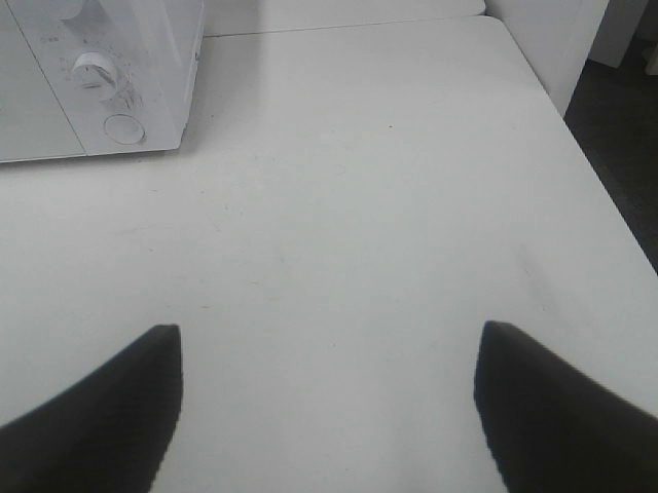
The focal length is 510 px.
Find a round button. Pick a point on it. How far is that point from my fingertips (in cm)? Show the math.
Where the fingertips would meet: at (329, 359), depth: about 12.0 cm
Round button: at (124, 128), depth: about 49.4 cm
Ahead = object depth - fingertip depth = 49.4 - 12.0 = 37.4 cm
Right of the fingertips: about -19.5 cm
Down from the fingertips: about -12.5 cm
Total distance = sqrt(ahead^2 + right^2 + down^2) = sqrt(37.4^2 + (-19.5)^2 + (-12.5)^2) = 44.0 cm
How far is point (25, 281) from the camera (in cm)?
43.7
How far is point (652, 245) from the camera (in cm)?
128.7
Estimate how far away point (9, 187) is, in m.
0.514
